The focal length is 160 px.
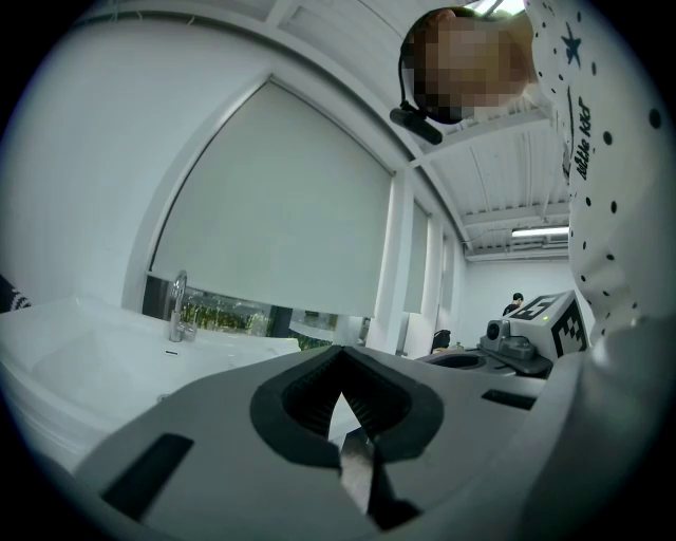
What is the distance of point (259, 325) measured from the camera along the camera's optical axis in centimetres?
101.9

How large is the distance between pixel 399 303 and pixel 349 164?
1.28 meters

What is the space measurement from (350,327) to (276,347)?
42.03 inches

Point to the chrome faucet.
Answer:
(176, 308)

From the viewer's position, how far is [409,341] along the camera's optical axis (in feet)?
6.42

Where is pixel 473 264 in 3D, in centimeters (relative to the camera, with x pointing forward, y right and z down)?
(326.0, 325.1, -7.6)

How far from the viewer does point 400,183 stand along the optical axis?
1544mm

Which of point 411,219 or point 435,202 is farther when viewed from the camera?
point 435,202

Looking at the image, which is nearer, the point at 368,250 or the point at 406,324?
the point at 368,250

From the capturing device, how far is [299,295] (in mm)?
930

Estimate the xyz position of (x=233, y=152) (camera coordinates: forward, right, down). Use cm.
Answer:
(67.2, -59.4, -63.9)

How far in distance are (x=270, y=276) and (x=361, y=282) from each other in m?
0.70

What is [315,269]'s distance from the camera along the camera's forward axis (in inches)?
39.41

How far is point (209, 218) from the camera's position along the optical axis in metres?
0.63

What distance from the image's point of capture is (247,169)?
0.73 m

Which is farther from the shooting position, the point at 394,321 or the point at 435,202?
the point at 435,202

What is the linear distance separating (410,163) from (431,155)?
0.835 ft

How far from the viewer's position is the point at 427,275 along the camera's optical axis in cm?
206.1
